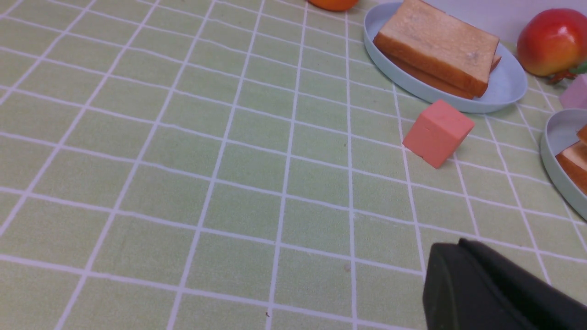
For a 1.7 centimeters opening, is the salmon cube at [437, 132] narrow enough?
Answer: no
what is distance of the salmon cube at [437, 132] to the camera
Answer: 31.1 centimeters
